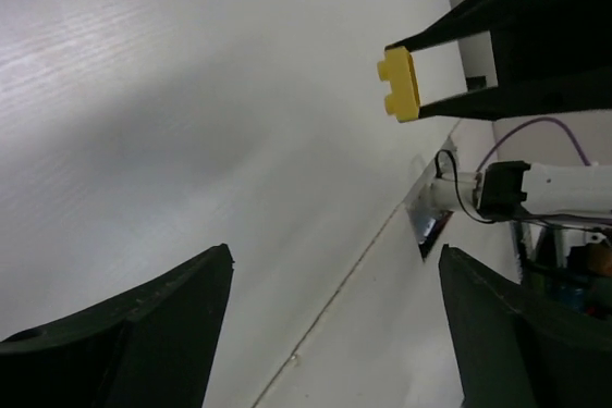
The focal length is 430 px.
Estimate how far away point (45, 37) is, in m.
0.273
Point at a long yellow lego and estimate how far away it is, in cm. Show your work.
Location: (403, 103)
Opposite edges: (392, 49), (406, 121)
Apparent size = √((406 - 392)² + (121 - 49)²) = 73 px
Physical size ≈ 3.2 cm
Distance = focal length · physical size / apparent size = 430 · 3.2 / 73 = 18.8 cm
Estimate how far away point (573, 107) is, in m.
0.212
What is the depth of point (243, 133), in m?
0.405
